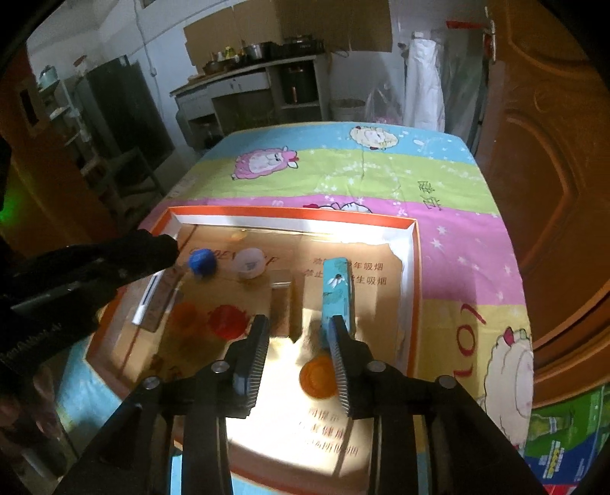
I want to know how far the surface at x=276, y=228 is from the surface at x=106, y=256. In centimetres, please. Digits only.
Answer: 18.4
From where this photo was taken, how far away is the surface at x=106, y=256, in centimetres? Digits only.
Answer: 8.3
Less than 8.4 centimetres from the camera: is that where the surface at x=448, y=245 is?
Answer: no
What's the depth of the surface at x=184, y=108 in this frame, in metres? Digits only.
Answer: 1.468
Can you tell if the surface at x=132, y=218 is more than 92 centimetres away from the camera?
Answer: yes
